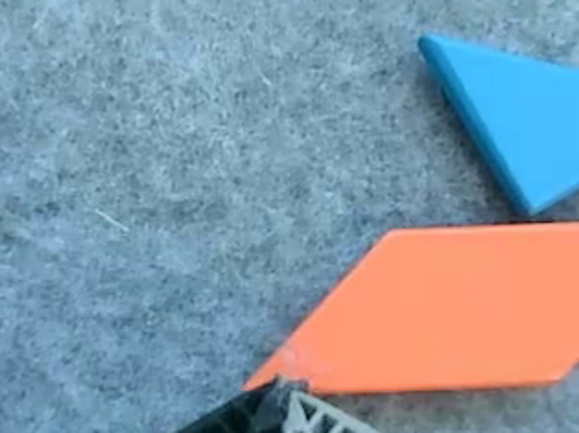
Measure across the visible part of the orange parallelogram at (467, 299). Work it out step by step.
True size ≈ 2.5 cm
Edge pixels: (465, 227), (471, 389)
Size in the image = √((471 − 465)² + (389 − 227)²) = 162 px
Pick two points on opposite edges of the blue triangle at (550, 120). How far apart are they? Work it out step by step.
True size ≈ 2.4 cm
Edge pixels: (528, 213), (564, 67)
Size in the image = √((564 − 528)² + (213 − 67)²) = 150 px
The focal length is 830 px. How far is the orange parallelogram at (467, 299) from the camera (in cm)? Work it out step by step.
Depth = focal length × true size / size in the image = 830 × 2.5 / 162 = 12.8 cm
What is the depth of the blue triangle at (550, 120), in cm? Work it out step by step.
Depth = focal length × true size / size in the image = 830 × 2.4 / 150 = 13.3 cm
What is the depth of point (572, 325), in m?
0.127
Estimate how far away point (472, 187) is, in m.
0.139
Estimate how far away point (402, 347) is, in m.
0.126
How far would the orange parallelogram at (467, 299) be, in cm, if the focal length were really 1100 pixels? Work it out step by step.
Depth = focal length × true size / size in the image = 1100 × 2.5 / 162 = 17.0 cm
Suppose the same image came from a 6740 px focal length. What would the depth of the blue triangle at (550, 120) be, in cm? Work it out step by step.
Depth = focal length × true size / size in the image = 6740 × 2.4 / 150 = 107.8 cm
